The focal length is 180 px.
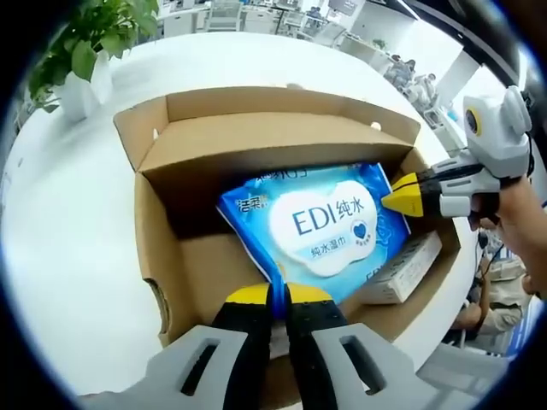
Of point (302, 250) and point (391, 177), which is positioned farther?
point (391, 177)

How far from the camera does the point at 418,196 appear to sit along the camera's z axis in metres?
0.129

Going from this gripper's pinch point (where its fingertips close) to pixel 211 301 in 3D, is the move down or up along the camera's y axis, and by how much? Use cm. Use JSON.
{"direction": "down", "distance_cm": 3.8}

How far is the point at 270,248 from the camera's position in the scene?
4.79 inches

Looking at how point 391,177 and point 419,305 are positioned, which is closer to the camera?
point 419,305

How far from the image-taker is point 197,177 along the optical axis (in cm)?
11.1

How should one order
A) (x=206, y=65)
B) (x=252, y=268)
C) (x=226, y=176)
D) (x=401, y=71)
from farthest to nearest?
(x=401, y=71) > (x=206, y=65) > (x=252, y=268) > (x=226, y=176)

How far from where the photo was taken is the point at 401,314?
0.103 meters

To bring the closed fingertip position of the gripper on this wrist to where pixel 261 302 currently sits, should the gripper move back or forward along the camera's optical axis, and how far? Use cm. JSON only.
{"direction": "back", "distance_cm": 4.4}

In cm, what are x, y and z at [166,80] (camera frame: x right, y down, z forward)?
(-23.9, -25.9, 25.6)

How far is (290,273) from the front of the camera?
4.72 inches

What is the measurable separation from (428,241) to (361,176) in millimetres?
116

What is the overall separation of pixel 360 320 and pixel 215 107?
0.987ft

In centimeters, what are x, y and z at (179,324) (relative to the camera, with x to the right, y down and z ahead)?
(-5.7, 6.9, 7.4)

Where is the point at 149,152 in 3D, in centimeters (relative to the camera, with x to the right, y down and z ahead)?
(-9.6, -3.8, 10.4)

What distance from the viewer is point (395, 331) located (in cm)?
8.4

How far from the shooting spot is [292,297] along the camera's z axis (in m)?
0.084

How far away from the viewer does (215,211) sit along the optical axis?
0.508 ft

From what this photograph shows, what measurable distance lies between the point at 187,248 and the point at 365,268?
6.43 inches

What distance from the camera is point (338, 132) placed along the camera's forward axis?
0.163m

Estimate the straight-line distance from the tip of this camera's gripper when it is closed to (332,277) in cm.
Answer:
4.4

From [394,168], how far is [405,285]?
0.162 metres

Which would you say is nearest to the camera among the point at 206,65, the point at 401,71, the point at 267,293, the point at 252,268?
the point at 267,293

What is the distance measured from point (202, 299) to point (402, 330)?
0.538 ft

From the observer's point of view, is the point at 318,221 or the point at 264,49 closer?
the point at 318,221

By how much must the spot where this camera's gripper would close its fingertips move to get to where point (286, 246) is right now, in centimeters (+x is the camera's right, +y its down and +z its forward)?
(0.7, -2.0, 0.1)

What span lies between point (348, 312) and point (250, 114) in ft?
0.886
